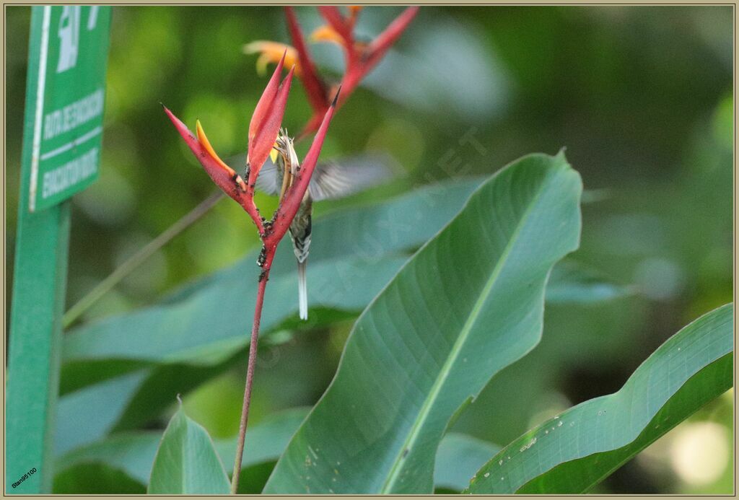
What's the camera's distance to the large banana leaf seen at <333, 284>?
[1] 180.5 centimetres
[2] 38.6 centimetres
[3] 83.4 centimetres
[3] 83.4 centimetres
